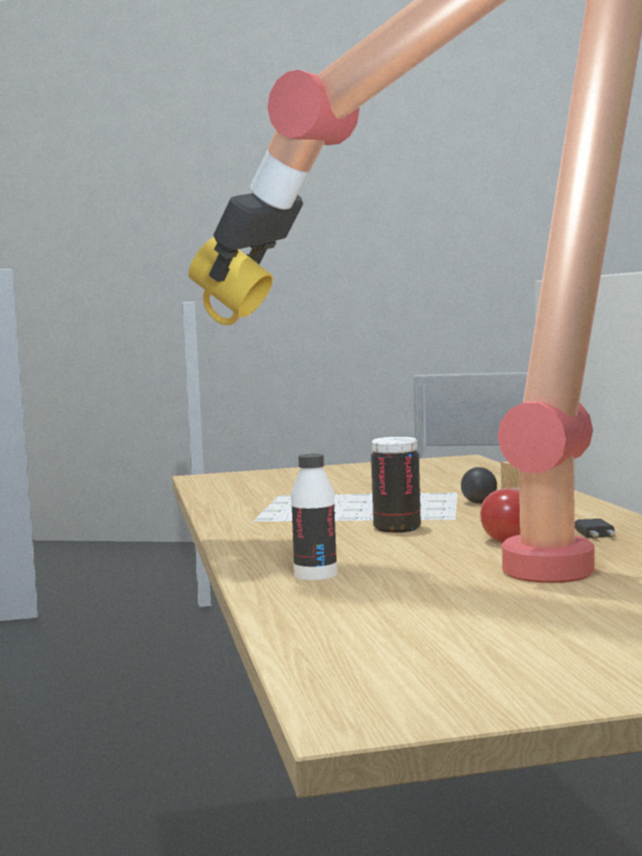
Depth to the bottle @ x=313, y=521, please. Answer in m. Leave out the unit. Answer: 1.17
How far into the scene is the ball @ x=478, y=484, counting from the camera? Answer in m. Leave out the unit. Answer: 1.56
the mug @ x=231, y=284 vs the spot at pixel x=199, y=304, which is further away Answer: spot at pixel x=199, y=304
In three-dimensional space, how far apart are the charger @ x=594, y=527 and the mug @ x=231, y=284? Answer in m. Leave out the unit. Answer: 0.57
